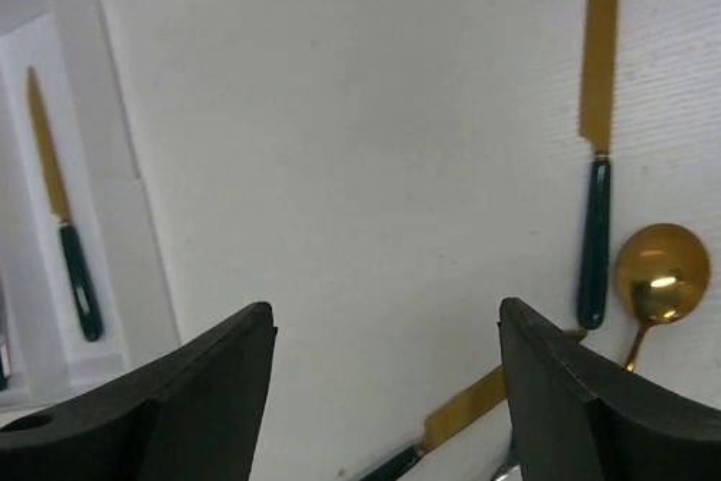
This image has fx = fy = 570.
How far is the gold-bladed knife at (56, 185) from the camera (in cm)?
40.2
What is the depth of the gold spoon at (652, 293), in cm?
25.8
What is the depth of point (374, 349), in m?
0.324
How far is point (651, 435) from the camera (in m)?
0.061
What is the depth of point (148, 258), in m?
0.365
